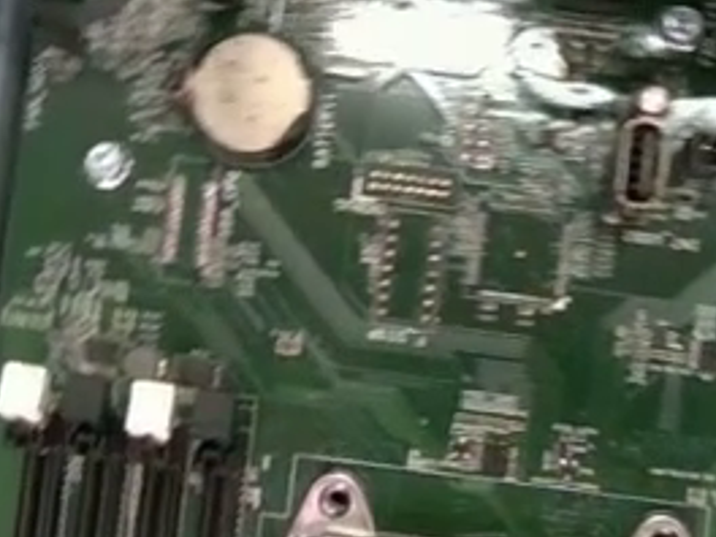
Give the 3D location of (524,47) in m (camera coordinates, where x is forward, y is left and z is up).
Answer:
(0.189, -0.029, 0.038)

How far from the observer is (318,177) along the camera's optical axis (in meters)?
0.188

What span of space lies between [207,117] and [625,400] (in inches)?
3.34

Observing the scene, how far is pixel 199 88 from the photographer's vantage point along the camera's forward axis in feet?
0.608

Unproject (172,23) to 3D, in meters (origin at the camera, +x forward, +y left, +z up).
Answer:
(0.193, 0.032, 0.042)

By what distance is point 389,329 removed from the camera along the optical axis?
18.4cm

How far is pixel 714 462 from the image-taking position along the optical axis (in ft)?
0.585

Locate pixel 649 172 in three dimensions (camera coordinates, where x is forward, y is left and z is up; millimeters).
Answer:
(171, -46, 15)

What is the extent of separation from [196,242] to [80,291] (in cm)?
2.2

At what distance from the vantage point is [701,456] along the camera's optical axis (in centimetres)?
17.9

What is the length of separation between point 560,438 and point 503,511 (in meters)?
0.016

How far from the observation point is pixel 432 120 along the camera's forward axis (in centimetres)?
18.8

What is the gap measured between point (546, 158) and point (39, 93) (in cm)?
8.8

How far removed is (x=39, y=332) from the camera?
18.8 cm

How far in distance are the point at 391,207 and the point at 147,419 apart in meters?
0.055

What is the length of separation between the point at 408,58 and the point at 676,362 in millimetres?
69

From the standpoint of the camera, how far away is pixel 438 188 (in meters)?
0.187

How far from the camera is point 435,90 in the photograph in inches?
7.43
